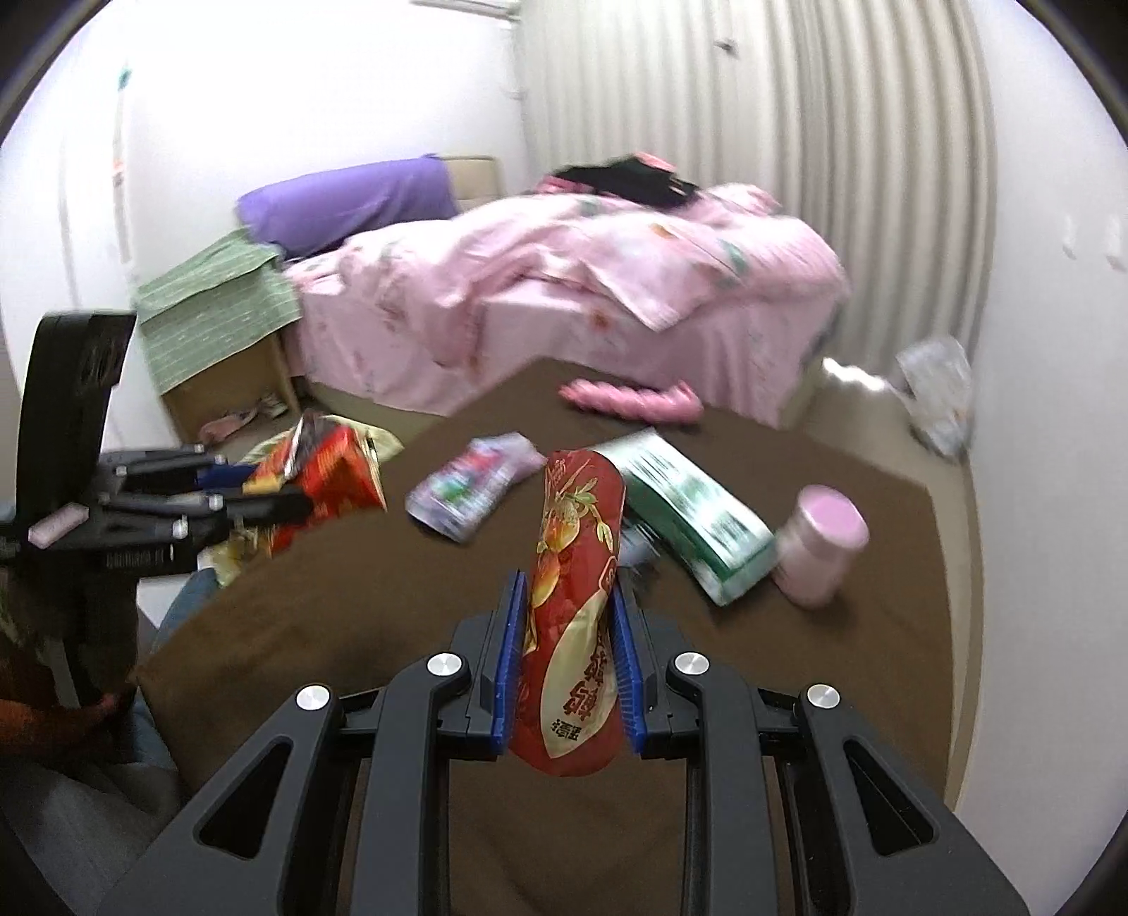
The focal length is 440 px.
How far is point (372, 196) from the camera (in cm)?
168.5
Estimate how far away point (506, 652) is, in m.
0.084
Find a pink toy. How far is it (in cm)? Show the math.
Pixel: (675, 405)
Edges: (565, 399), (701, 403)
Apparent size = sqrt((701 - 565)^2 + (403 - 399)^2) = 136 px
Real size: about 14.6 cm
Distance = focal length * real size / apparent size = 440 * 14.6 / 136 = 47.2 cm
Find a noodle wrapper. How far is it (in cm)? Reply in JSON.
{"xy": [565, 729], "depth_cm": 8.9}
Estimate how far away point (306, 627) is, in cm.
24.8
